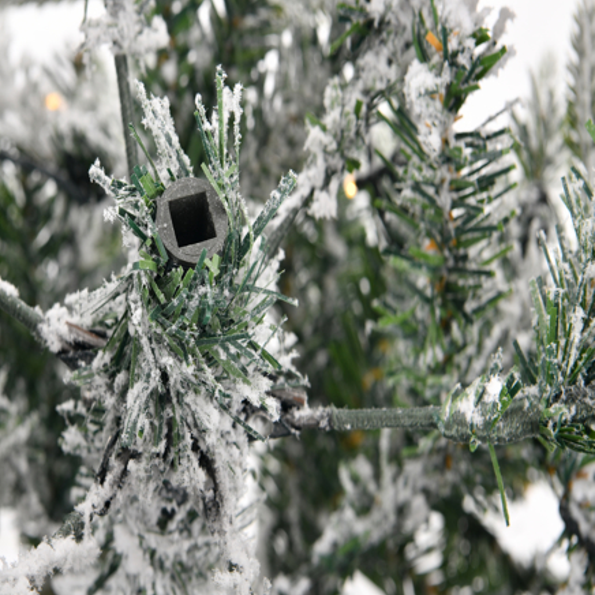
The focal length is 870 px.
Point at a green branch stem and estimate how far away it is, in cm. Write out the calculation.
Position in the image: (423, 419)
Edge pixels: (284, 416), (538, 425)
Span in pixels = √((538 − 284)² + (425 − 416)²) = 254 px
Actual span ≈ 8.0 cm
Distance = focal length × actual span / span in pixels = 870 × 8.0 / 254 = 27.4 cm
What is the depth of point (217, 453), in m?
0.264
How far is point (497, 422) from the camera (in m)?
0.263
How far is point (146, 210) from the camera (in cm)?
23.9
